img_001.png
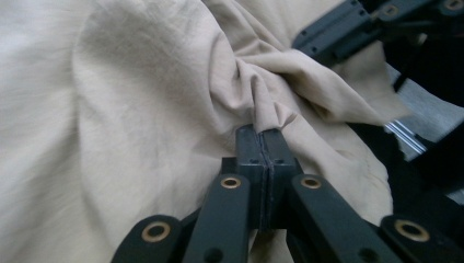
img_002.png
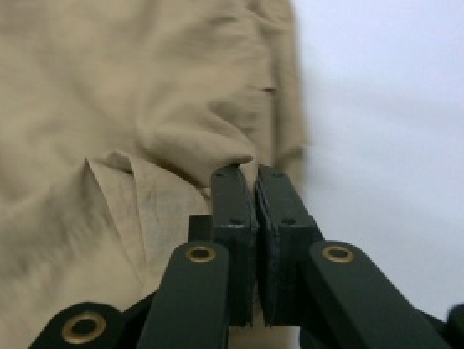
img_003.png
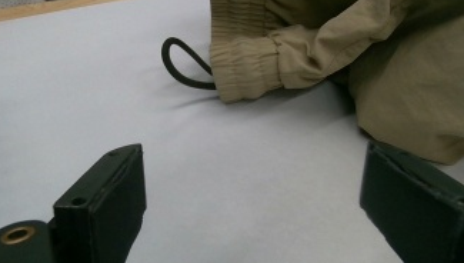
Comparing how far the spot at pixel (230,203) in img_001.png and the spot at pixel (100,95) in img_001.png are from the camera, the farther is the spot at pixel (100,95) in img_001.png.
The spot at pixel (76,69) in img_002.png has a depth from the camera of 16.9 cm.
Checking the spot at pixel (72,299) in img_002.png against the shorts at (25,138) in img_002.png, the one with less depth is the spot at pixel (72,299) in img_002.png.
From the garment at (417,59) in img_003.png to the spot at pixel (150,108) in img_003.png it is 18.3 cm.
